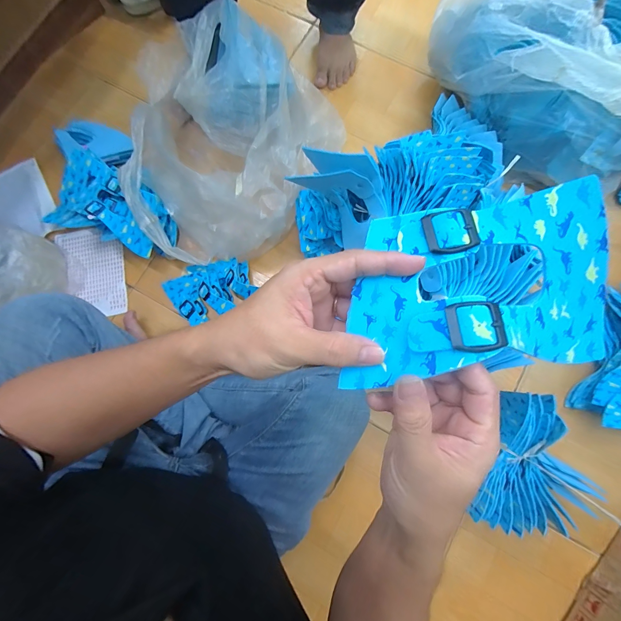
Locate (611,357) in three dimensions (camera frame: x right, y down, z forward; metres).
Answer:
(0.567, 0.089, 0.569)

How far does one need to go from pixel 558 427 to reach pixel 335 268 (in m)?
0.488

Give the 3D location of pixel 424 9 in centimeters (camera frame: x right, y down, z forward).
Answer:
(30.0, -79.1, 80.3)

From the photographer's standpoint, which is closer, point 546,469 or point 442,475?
point 442,475

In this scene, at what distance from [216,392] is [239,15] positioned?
729 millimetres

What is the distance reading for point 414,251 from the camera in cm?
19.8

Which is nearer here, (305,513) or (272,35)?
(305,513)

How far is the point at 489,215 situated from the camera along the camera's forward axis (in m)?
0.200

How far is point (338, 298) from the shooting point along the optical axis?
22.3 centimetres

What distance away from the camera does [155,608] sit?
6.90 inches

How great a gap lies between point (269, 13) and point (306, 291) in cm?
95.7

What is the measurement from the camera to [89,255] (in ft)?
2.328

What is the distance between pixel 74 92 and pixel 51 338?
717 millimetres

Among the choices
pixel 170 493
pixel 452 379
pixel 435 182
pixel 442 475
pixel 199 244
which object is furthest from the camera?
pixel 199 244

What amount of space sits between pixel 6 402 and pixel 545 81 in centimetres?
83.4

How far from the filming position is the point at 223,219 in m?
0.586

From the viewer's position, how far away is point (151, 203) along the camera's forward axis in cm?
60.4

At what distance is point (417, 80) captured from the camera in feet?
2.483

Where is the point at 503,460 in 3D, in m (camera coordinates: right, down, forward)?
(0.310, 0.241, 0.491)

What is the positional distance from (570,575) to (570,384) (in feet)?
1.114

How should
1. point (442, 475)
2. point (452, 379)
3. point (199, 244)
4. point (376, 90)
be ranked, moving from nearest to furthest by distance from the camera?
point (442, 475) < point (452, 379) < point (199, 244) < point (376, 90)

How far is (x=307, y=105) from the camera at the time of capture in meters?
0.702

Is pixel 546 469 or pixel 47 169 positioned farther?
pixel 47 169
